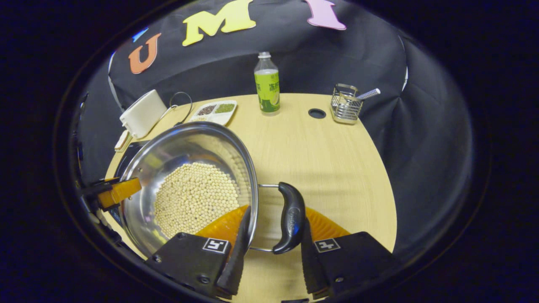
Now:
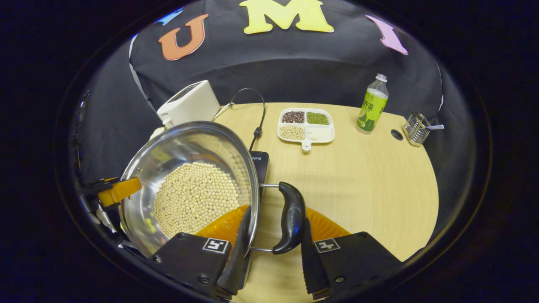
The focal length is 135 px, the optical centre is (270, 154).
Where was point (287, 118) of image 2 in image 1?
[202, 111]
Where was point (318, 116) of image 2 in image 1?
[227, 106]
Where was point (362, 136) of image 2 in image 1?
[265, 118]
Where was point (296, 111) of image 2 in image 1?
[212, 105]
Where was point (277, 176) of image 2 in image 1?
hidden
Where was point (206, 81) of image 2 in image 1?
[154, 90]
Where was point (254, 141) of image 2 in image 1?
hidden
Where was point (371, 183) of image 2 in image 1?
hidden
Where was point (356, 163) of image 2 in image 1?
hidden
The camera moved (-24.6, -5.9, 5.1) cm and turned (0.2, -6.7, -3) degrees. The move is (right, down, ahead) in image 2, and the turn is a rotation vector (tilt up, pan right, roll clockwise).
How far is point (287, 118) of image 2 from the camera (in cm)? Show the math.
Match in image 1: (202, 111)
Lens distortion: too large to triangulate
Depth: about 41.0 cm
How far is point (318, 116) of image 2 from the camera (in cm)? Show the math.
Match in image 1: (227, 106)
Lens distortion: too large to triangulate
Depth: about 40.0 cm
